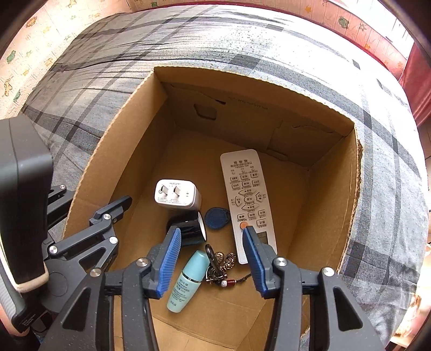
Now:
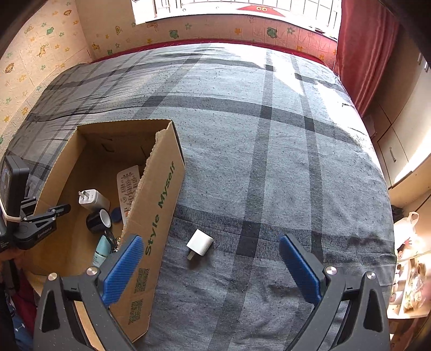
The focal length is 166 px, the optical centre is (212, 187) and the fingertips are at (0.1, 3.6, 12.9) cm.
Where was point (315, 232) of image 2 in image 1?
[389, 258]
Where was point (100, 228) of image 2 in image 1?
[196, 241]
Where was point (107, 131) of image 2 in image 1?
[219, 88]
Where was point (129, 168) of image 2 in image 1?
[239, 151]
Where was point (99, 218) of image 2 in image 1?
[197, 229]
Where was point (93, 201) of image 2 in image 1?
[189, 203]
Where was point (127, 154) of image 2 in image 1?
[241, 131]
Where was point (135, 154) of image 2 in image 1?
[257, 134]
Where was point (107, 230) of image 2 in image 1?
[207, 247]
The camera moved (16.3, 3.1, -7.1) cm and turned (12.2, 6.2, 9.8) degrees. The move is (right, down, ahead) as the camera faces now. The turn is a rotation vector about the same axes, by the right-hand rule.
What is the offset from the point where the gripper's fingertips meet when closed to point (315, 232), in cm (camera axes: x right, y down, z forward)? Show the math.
In image 1: (389, 258)
Lens distortion: too large to triangulate
Estimated depth: about 22.6 cm
Right of the camera: about 16.7 cm
Down from the camera: about 7.4 cm
From the fingertips = (right, down, depth) - fingertips = (16.7, 7.4, 22.6) - (0.1, 3.6, 12.9) = (16.6, 3.8, 9.7) cm
Would closing now pinch that exact spot? no
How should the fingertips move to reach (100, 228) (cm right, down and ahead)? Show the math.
In image 1: (196, 241)
Lens distortion: too large to triangulate
Estimated depth: about 22.2 cm
Right of the camera: about -18.4 cm
Down from the camera: about 6.7 cm
From the fingertips = (right, down, depth) - fingertips = (-18.4, 6.7, 22.2) - (0.1, 3.6, 12.9) = (-18.5, 3.1, 9.3) cm
Would closing now pinch that exact spot? no
